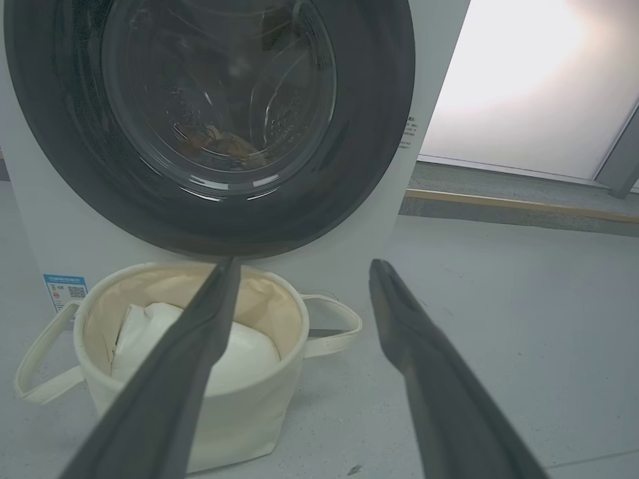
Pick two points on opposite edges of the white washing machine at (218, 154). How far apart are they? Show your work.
Real size: about 59.2 cm
Edge pixels: (4, 154), (417, 154)
Size in the image = 417 - 4 = 413 px
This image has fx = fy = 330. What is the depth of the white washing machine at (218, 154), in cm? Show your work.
Distance = focal length * real size / size in the image = 330 * 59.2 / 413 = 47.3 cm
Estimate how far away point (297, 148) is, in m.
0.493
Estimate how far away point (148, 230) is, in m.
0.489
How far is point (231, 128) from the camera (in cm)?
50.0
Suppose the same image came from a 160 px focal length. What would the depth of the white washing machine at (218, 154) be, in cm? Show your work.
Distance = focal length * real size / size in the image = 160 * 59.2 / 413 = 22.9 cm
